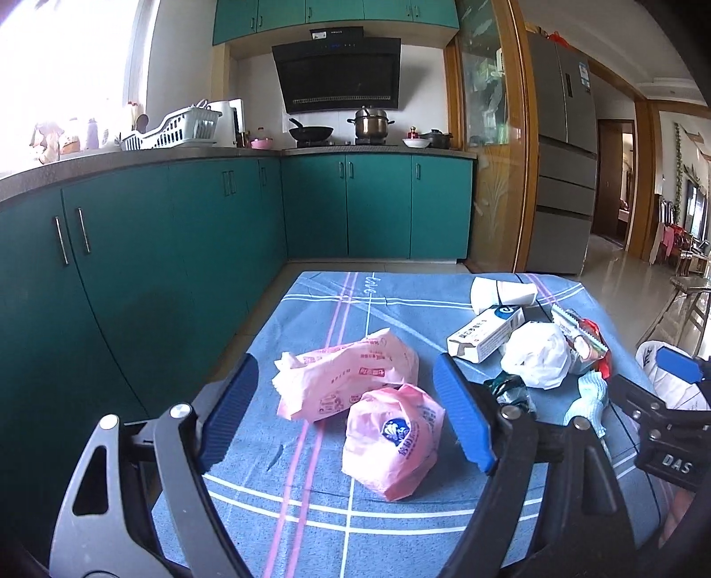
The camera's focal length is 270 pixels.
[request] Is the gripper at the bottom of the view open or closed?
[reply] Open
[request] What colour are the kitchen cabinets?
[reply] Teal green
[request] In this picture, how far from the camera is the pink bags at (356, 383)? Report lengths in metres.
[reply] 0.22 m.
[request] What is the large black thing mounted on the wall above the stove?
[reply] A range hood
